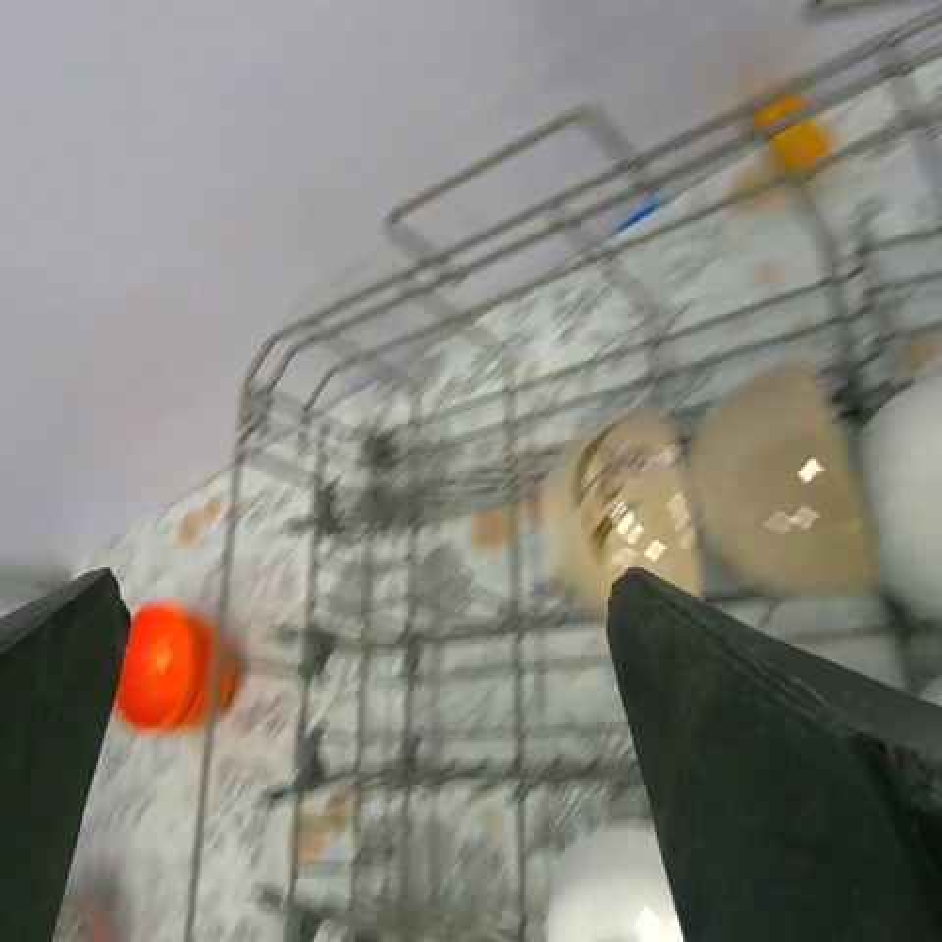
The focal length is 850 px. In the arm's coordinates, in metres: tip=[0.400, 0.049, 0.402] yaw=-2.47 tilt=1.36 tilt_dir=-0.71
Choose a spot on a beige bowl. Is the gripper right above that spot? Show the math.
Beige bowl: pixel (774, 479)
Where the gripper would land: (905, 750)
Gap right in the image ≈ -0.001 m
Gap up in the image ≈ 0.105 m
Image right, in the arm's axes = (cos(yaw), sin(yaw)) = (cos(-2.47), sin(-2.47)) = (-0.783, -0.622)
Image up, in the arm's axes = (-sin(yaw), cos(yaw)) = (0.622, -0.783)
Move = gap right · image right + gap up · image up = -0.001 · (-0.783, -0.622) + 0.105 · (0.622, -0.783) = (0.066, -0.082) m
Goal = tip + move = (0.400, 0.049) + (0.066, -0.082) = (0.466, -0.033) m
Distance to move = √(0.066² + (-0.082)²) = 0.105 m
Lined up (within 0.02 m)? 0.105 ≥ 0.02, so no
